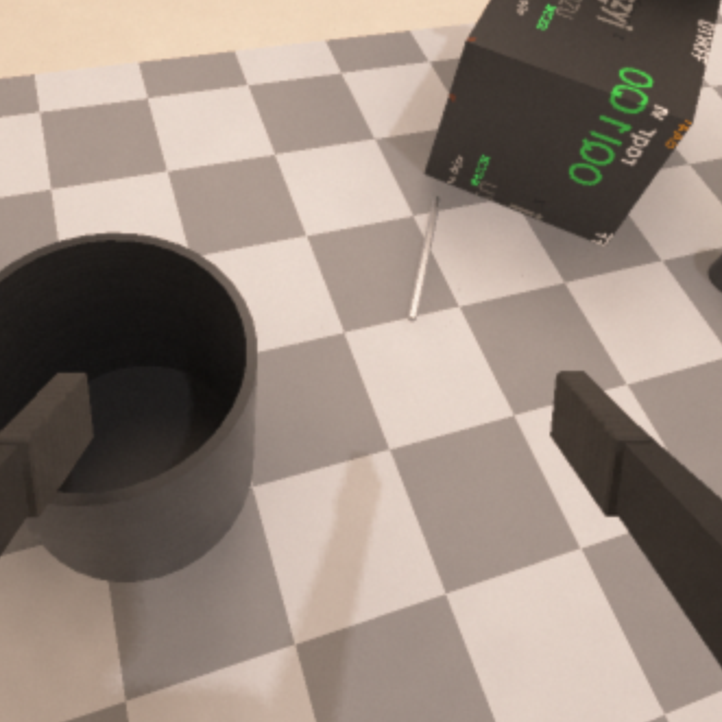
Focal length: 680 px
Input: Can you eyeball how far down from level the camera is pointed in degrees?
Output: 60°.
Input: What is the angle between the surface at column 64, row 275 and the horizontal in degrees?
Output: 90°.
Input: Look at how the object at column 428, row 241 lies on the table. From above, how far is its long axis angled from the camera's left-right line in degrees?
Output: 78°.
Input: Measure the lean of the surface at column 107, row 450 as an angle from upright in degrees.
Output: 90°.
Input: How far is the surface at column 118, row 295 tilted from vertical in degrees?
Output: 0°.
